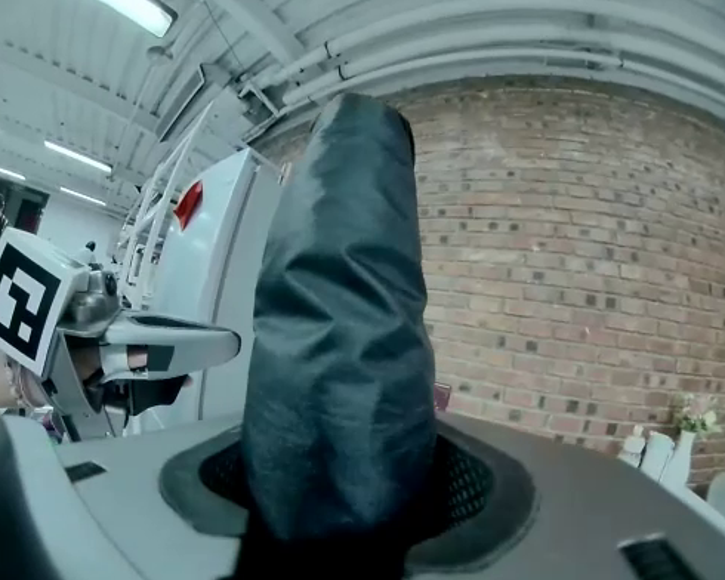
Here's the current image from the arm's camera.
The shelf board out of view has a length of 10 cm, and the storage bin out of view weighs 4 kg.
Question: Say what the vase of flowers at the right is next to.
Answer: White bottle-like containers

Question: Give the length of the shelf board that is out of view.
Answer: The shelf board is 10 cm long.

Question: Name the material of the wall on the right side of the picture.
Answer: Brick

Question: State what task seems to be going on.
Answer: Handling a dark fabric-covered object

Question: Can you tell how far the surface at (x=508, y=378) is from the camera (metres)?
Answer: 0.663 metres or so.

